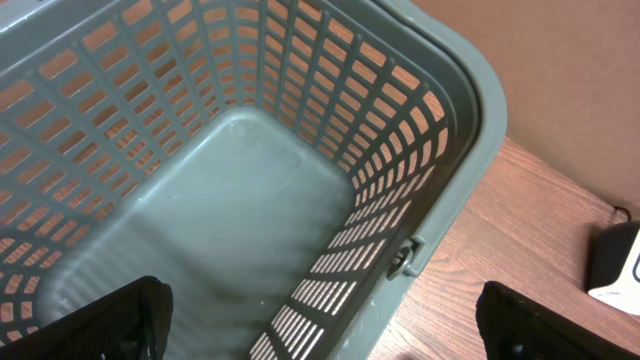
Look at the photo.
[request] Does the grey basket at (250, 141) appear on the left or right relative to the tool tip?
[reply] The grey basket at (250, 141) lies to the gripper's left.
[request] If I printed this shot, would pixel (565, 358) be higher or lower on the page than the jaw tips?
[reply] Pixel (565, 358) is lower in the shot.
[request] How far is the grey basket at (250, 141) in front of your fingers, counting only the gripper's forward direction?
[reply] Along the tool axis, the grey basket at (250, 141) sits beyond the tool tip by 14.6 inches.
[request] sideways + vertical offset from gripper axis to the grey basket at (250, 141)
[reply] Aligning the claw with the grey basket at (250, 141) in gripper coordinates takes 4.0 inches left and 3.2 inches down.
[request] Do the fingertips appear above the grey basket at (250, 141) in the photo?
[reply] No.
